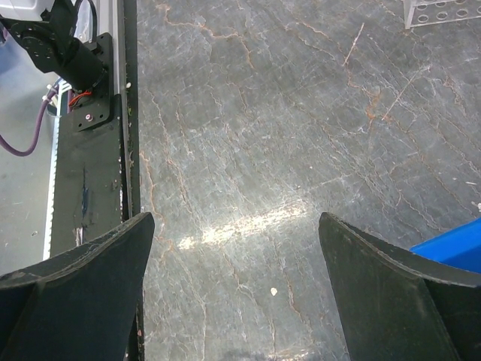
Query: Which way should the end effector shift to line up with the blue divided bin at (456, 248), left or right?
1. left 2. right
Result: 2
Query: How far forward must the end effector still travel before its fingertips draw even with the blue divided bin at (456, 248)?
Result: 0.6 centimeters
